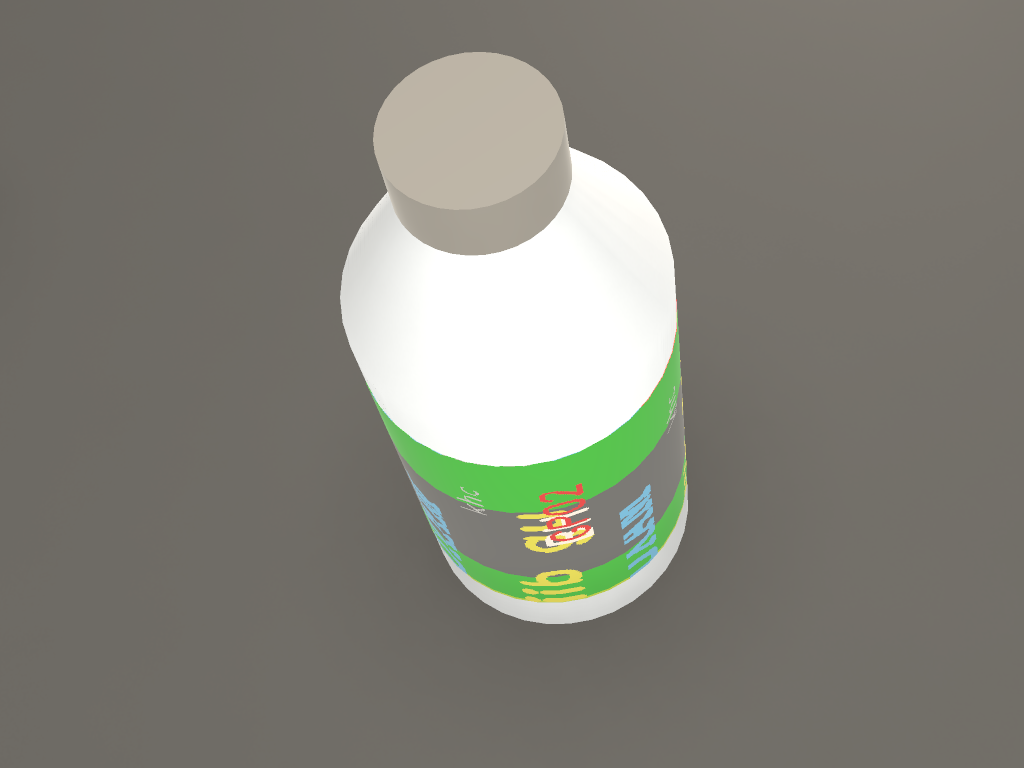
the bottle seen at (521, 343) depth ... 10.1 in
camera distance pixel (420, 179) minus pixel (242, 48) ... -8.3 in
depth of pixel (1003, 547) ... 13.9 in
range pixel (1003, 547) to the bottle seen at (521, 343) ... 6.0 in
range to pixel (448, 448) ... 11.0 in
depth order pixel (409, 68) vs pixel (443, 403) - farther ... pixel (409, 68)
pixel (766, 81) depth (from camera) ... 16.6 in
